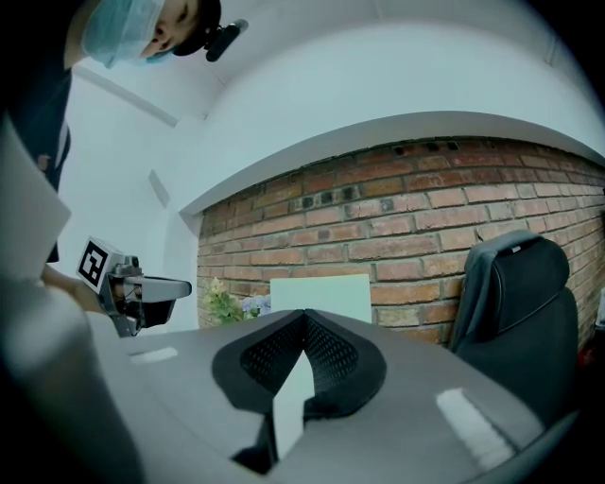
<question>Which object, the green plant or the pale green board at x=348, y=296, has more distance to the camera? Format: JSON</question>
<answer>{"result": "green plant"}</answer>
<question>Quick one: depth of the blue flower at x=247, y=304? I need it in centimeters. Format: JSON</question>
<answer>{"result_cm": 37.0}</answer>
